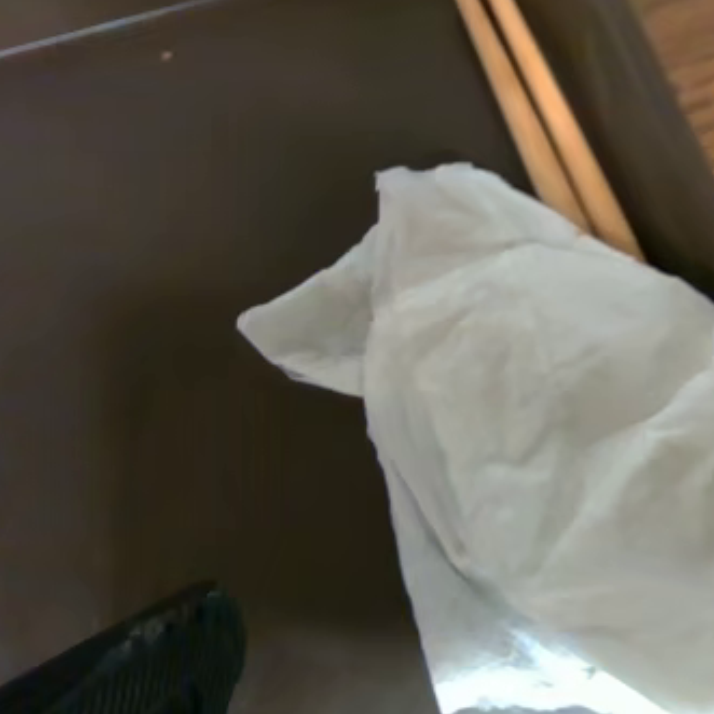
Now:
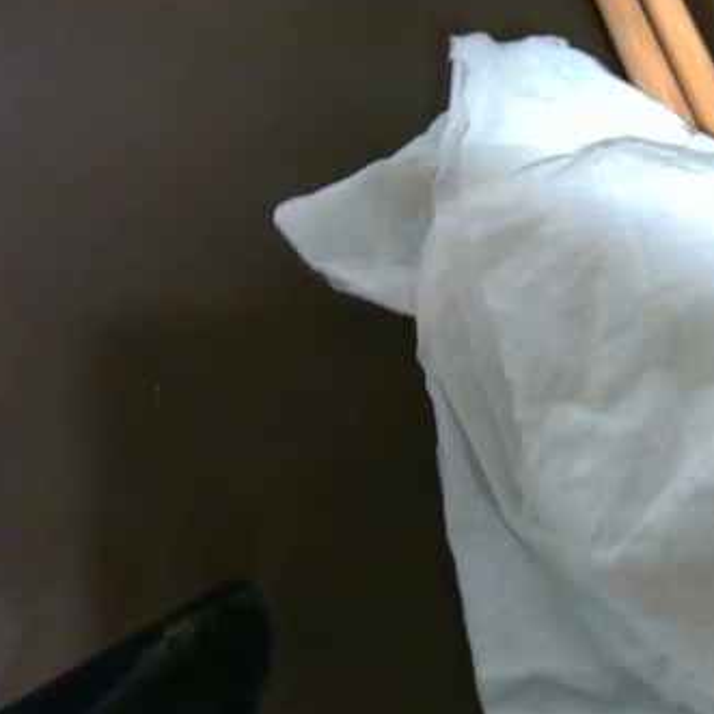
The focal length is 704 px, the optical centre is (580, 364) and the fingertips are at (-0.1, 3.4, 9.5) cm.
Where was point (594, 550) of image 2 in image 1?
[521, 580]
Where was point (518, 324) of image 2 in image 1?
[447, 402]
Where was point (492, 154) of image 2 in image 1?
[417, 265]
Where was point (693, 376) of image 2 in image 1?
[587, 433]
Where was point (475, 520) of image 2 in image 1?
[426, 564]
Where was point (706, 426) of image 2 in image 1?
[599, 472]
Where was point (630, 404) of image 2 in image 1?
[540, 460]
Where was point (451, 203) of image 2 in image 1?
[386, 307]
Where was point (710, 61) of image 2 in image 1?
[600, 171]
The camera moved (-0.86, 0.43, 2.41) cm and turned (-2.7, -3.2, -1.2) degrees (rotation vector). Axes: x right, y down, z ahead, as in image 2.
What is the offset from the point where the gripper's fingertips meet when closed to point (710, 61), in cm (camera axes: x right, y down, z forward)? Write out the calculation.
Match in image 1: (600, 171)
Lens distortion: small
Corrected for the turn = (600, 171) rotated by (2.7, 3.2, 1.2) degrees = (644, 135)
Disparity in y = 135 - 61 = 74 px
Pixels from centre = 135 - 364 = -229 px
Depth = (focal length * move down - pixels from centre * move ahead) / disparity = (704 * 0.43 - (-229) * 2.41) / 74 = (302.72 - (-551.89)) / 74 = 854.61 / 74 = 11.5 cm
Right of the camera = (x - centre x) * depth / focal length = (710 - 580) * 11.5 / 704 = 2.1 cm
Down from the camera = (y - centre y) * depth / focal length = (61 - 364) * 11.5 / 704 = -4.9 cm
From the fingertips = (right, down, depth) - fingertips = (2.1, -4.9, 11.5) - (-0.1, 3.4, 9.5) = (2.2, -8.3, 2.0) cm
Would the fingertips close on that exact spot? no
